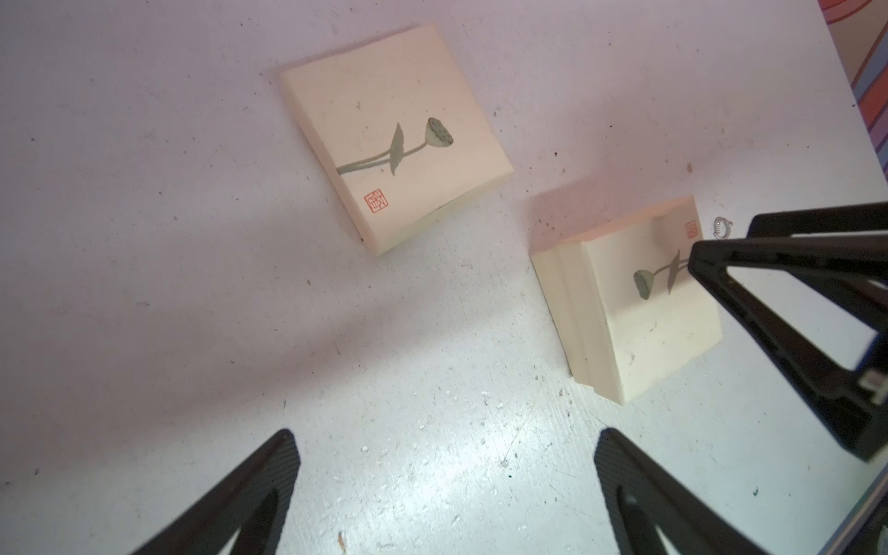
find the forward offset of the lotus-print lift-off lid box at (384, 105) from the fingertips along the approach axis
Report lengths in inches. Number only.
4.3
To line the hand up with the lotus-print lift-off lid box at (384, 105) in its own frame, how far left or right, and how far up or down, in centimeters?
left by 3.0, then up by 8.8
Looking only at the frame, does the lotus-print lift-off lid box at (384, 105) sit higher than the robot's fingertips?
yes
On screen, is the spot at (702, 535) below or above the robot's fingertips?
below
